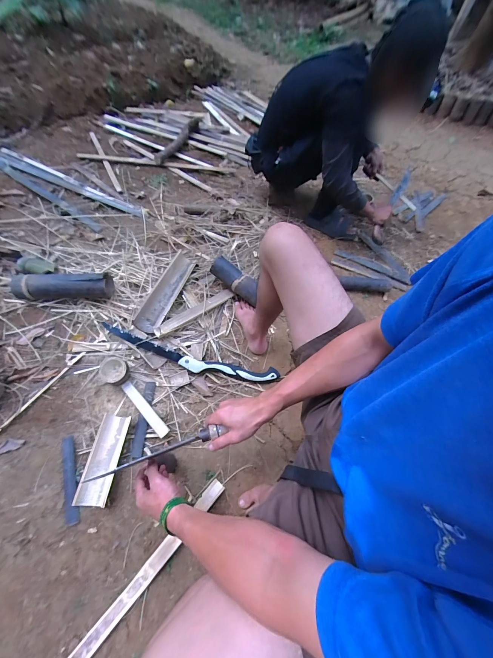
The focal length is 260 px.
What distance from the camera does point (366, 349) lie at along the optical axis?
410 millimetres

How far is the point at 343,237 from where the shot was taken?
1297mm

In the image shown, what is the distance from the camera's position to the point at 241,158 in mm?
1723

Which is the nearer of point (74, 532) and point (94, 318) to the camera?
point (74, 532)

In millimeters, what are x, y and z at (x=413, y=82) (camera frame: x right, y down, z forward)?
(625, -920, 958)

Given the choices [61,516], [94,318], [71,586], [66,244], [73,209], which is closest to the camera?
[71,586]

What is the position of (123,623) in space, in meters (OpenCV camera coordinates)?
(-0.256, 0.614, 0.534)

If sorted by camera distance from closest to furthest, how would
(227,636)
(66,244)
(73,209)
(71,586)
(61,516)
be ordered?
(227,636) → (71,586) → (61,516) → (66,244) → (73,209)

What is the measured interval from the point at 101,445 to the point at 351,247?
130.7 centimetres

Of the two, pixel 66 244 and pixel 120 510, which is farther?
pixel 66 244

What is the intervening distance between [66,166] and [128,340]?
4.090ft

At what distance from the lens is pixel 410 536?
244mm

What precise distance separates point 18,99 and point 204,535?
2.88 meters

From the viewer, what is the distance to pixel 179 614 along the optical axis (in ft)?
1.05

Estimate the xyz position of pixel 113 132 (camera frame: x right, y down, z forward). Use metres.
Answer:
(-0.891, -1.312, 1.709)

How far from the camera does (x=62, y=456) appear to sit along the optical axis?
68.9 cm

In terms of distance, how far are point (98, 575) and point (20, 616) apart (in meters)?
0.14

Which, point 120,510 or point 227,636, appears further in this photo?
point 120,510

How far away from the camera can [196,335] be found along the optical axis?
36.45 inches

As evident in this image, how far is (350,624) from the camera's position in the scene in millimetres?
194

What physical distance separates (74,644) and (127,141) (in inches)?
87.98

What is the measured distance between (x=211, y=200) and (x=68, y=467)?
1312mm

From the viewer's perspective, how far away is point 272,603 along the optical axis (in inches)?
9.90
